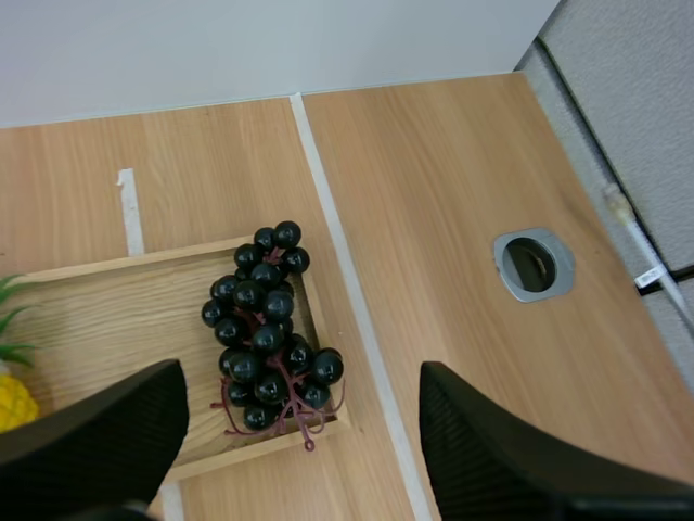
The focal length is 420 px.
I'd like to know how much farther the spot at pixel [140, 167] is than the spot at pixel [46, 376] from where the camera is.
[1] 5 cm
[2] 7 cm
2
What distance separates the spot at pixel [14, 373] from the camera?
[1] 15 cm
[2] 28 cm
2
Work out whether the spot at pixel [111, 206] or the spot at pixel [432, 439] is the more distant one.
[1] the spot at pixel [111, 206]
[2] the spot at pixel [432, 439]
1
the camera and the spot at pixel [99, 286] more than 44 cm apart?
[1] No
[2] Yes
1
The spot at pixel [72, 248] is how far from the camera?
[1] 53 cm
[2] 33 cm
2
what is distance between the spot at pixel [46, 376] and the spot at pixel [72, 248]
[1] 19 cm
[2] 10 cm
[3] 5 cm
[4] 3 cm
2
